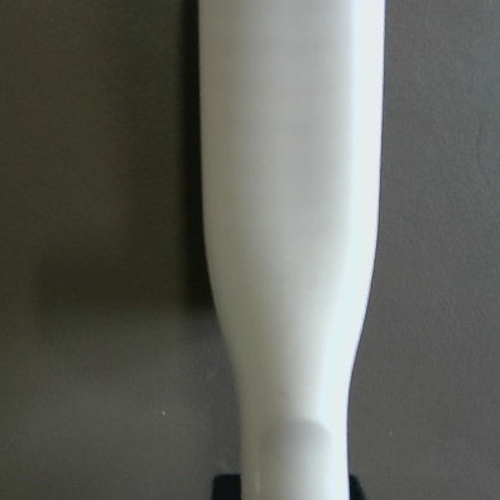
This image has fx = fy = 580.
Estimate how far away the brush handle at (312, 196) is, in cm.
13.6
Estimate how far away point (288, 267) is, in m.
0.129
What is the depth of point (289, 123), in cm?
13.0
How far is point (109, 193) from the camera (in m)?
0.182
